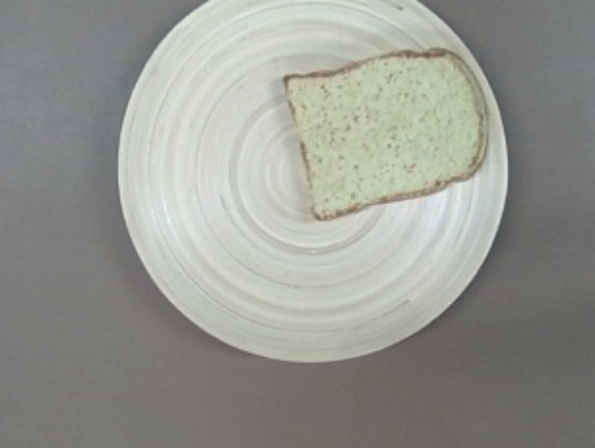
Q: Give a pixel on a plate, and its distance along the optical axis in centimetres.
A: x=247, y=222, 61.5 cm
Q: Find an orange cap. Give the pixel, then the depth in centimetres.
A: I can't tell, because I don't see any orange cap.
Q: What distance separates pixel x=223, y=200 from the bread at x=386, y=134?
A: 14.1 cm
